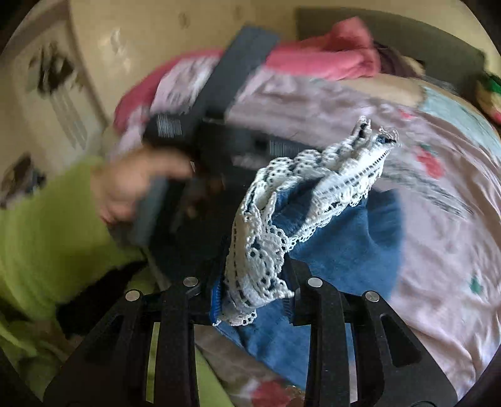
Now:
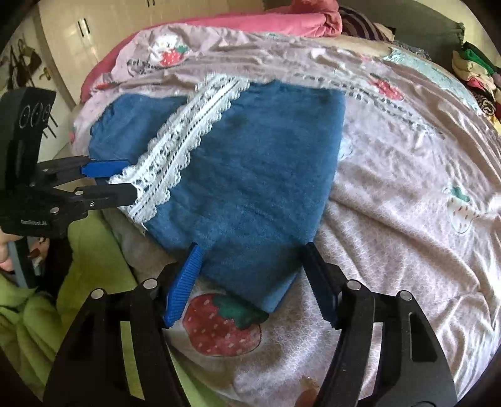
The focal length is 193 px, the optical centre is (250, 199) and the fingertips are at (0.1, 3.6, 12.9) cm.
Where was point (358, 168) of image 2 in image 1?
[403, 280]
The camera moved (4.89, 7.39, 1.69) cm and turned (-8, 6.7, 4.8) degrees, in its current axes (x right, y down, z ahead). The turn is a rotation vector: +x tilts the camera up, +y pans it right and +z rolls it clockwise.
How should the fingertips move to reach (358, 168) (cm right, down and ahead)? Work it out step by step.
In image 1: (403, 280)
Lens distortion: too large to triangulate
Depth by eye ≈ 14.2 cm
Right of the camera ≈ 9.1 cm
Down from the camera ≈ -2.6 cm
Offset = (right, down, depth) - fingertips = (9.1, -2.6, 14.2) - (0.1, 3.6, 12.9) = (9.0, -6.2, 1.3) cm
Would closing now pinch that exact spot? no
